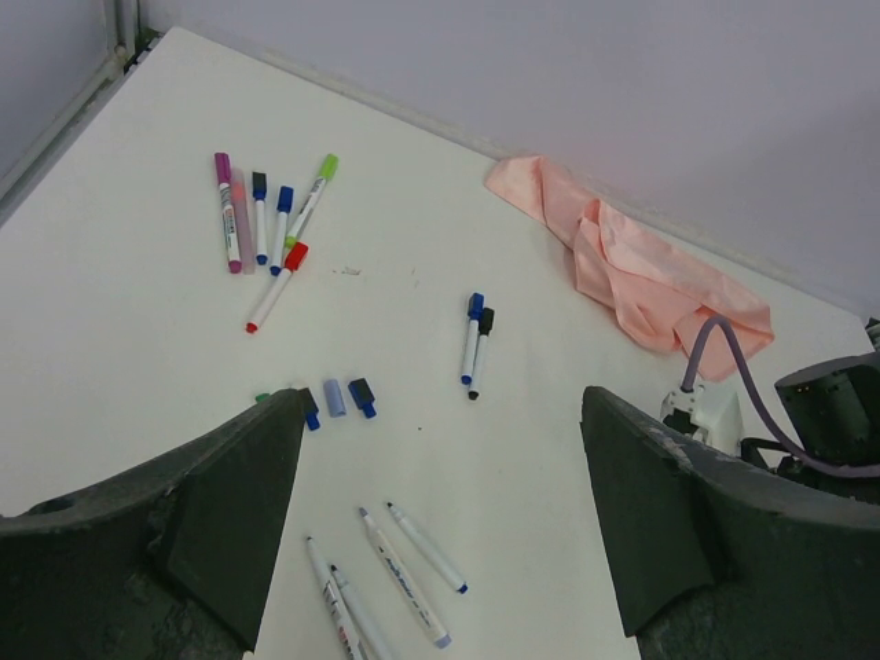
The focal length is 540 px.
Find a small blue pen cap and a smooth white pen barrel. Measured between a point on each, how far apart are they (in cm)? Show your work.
Small blue pen cap: at (475, 308), depth ≈ 54.6 cm
Smooth white pen barrel: at (422, 542), depth ≈ 40.4 cm
Gap in the image plane ≈ 18.8 cm
Depth gap = 54.6 - 40.4 = 14.2 cm
Distance = sqrt(gap in the image plane^2 + depth gap^2) = sqrt(18.8^2 + 14.2^2) = 23.6 cm
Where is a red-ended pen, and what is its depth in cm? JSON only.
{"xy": [292, 264], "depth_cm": 48.6}
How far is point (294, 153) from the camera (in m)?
0.574
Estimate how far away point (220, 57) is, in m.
0.607
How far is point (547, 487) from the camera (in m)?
0.478
